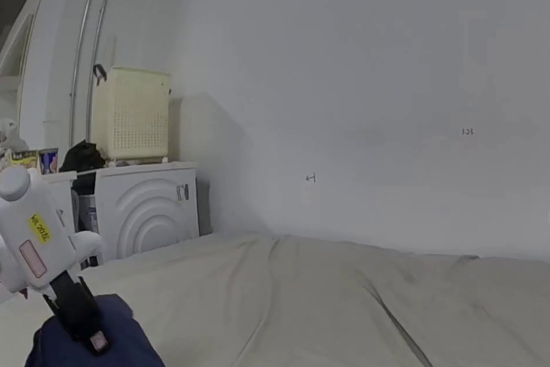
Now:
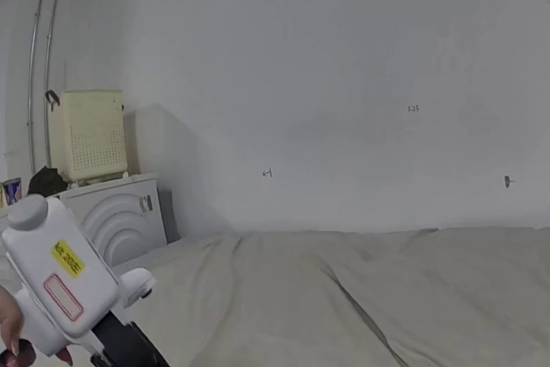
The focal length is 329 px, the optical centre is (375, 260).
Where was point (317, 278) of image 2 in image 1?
[360, 295]
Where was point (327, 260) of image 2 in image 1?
[369, 277]
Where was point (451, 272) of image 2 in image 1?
[496, 306]
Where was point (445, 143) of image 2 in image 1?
[495, 171]
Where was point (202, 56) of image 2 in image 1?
[256, 51]
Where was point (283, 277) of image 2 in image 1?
[324, 289]
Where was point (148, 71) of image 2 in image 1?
[199, 59]
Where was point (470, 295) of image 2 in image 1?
[517, 333]
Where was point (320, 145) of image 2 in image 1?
[369, 157]
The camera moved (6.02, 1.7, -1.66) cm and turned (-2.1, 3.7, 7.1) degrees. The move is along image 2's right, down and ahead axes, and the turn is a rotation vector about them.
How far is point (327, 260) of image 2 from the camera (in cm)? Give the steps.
Match in image 1: (369, 277)
Lens distortion: small
Corrected for the turn = (369, 277) rotated by (2.1, -3.7, -7.1) degrees = (349, 267)
Disparity in x = 349 - 327 = 22 px
Pixels from centre = 349 - 375 = -26 px
Depth = (focal length · move right - pixels from centre · move ahead) / disparity = (329 · 6.02 - (-26) · (-1.66)) / 22 = (1980.58 - 43.16) / 22 = 1937.42 / 22 = 88.1 cm
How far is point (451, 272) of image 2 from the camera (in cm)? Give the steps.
Match in image 1: (496, 306)
Lens distortion: too large to triangulate
Depth ≈ 73.5 cm
